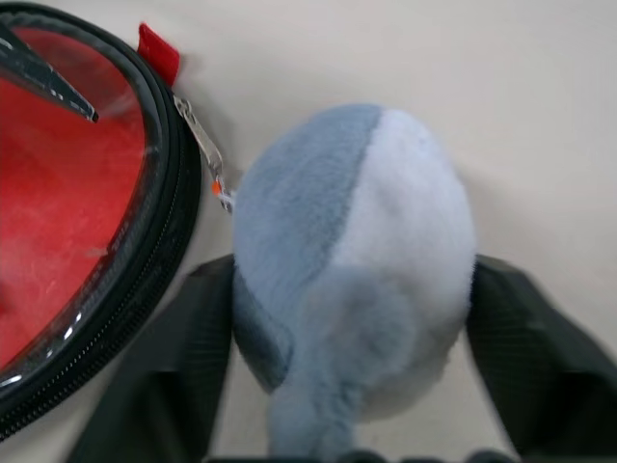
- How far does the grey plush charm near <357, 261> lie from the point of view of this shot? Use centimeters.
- Around 7.1 cm.
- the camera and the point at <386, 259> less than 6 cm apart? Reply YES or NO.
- NO.
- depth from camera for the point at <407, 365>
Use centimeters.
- Around 7.1 cm.
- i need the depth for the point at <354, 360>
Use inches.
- Around 2.6 in.
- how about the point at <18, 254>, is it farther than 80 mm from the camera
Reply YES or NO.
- YES.
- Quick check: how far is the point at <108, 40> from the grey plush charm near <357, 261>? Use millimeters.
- Around 177 mm.
